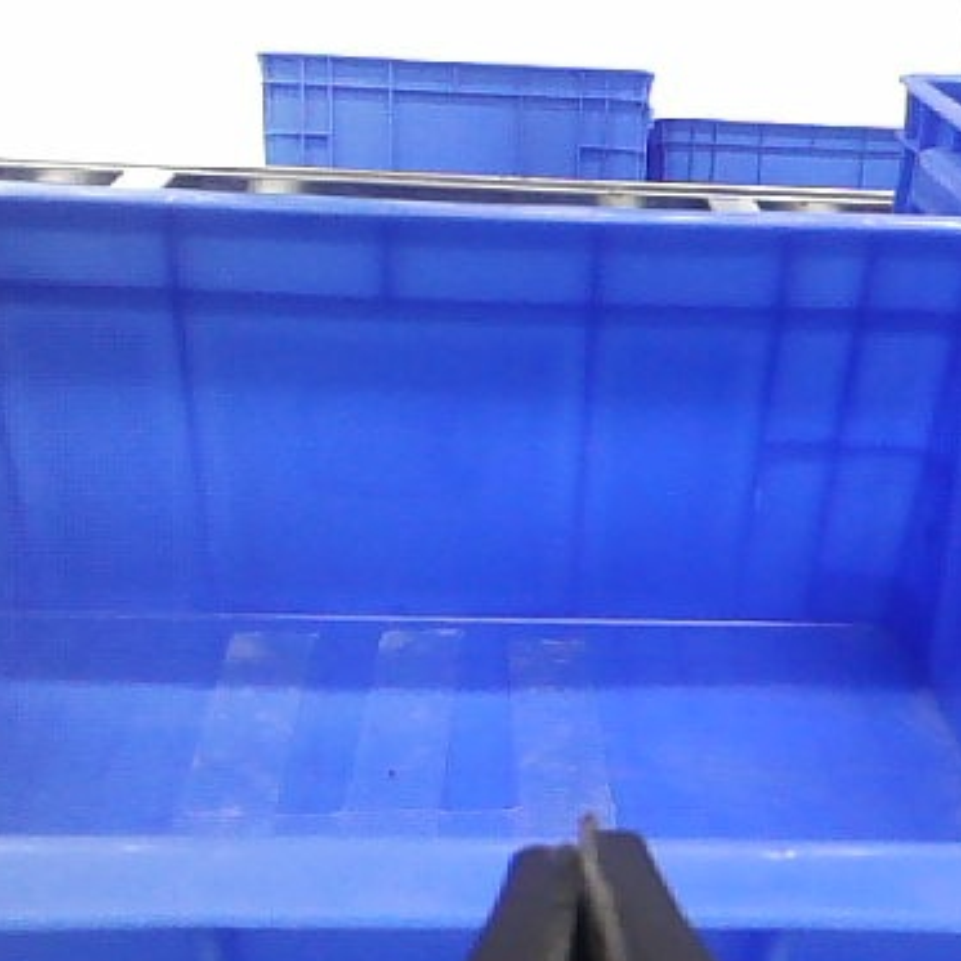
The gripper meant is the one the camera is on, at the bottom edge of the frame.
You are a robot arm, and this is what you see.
### Operator question: how far should I jog the arm left/right and up/down to center on the empty blue box located at x=516, y=890?
left: 0.6 cm / up: 1.3 cm

